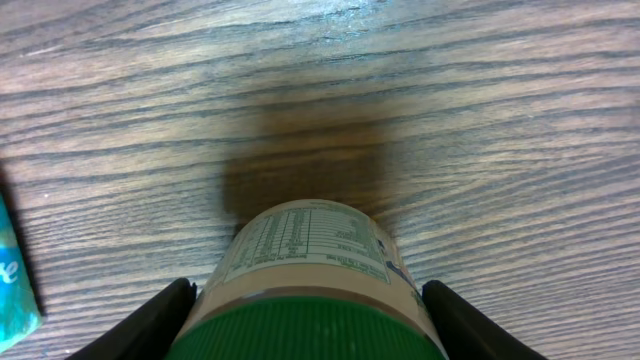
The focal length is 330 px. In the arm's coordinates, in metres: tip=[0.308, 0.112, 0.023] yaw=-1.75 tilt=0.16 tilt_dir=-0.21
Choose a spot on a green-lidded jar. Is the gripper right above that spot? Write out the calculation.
Green-lidded jar: pixel (310, 296)
Where the gripper would land: (316, 247)
Gap right in the picture ≈ -0.001 m
Gap up in the picture ≈ 0.021 m (measured in the arm's xy plane; from this camera angle, the point appears below the landing spot)
Picture right, in the arm's axes = (cos(yaw), sin(yaw)) = (cos(-1.75), sin(-1.75)) = (-0.178, -0.984)
Picture up, in the arm's axes = (-sin(yaw), cos(yaw)) = (0.984, -0.178)
Move = gap right × picture right + gap up × picture up = -0.001 × (-0.178, -0.984) + 0.021 × (0.984, -0.178) = (0.021, -0.003) m
Target = tip + move = (0.308, 0.112) + (0.021, -0.003) = (0.329, 0.109) m
Length of the move = √(0.021² + (-0.003)²) = 0.021 m
Lined up (within 0.02 m)? 0.021 ≥ 0.02, so no
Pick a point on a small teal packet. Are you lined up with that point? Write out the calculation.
Small teal packet: pixel (21, 319)
Where the gripper would land: (316, 247)
Gap right in the picture ≈ -0.114 m
Gap up in the picture ≈ -0.028 m
Picture right, in the arm's axes = (cos(yaw), sin(yaw)) = (cos(-1.75), sin(-1.75)) = (-0.178, -0.984)
Picture up, in the arm's axes = (-sin(yaw), cos(yaw)) = (0.984, -0.178)
Move = gap right × picture right + gap up × picture up = -0.114 × (-0.178, -0.984) + (-0.028) × (0.984, -0.178) = (-0.007, 0.117) m
Target = tip + move = (0.308, 0.112) + (-0.007, 0.117) = (0.301, 0.229) m
Length of the move = √((-0.007)² + 0.117²) = 0.117 m
Lined up (within 0.02 m)? 0.117 ≥ 0.02, so no
